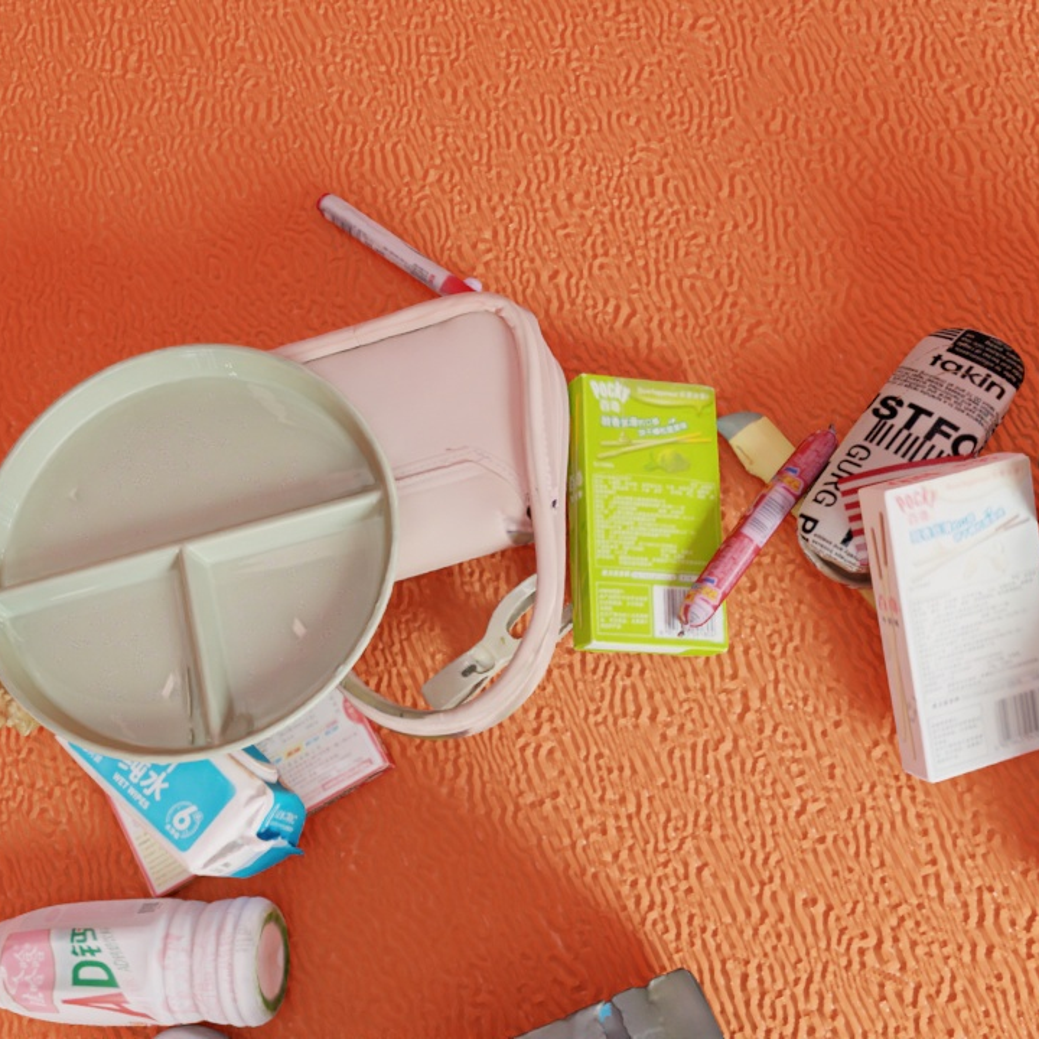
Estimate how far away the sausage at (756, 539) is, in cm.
73.3
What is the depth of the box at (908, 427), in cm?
74.0
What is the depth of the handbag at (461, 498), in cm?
73.4
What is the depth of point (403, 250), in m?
0.812
